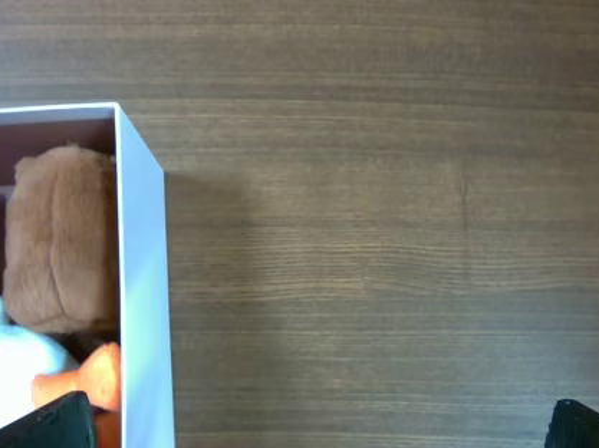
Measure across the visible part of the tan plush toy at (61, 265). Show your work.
True span ~ 9.8 cm
Edges: (61, 147), (61, 332)
Apparent span = 332 - 147 = 185 px
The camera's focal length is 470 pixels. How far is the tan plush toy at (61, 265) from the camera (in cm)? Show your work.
Depth = focal length * true span / apparent span = 470 * 9.8 / 185 = 24.9 cm
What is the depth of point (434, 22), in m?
0.380
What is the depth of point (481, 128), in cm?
35.9
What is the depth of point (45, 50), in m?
0.348
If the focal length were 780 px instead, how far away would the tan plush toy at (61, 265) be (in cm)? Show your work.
Depth = focal length * true span / apparent span = 780 * 9.8 / 185 = 41.3 cm
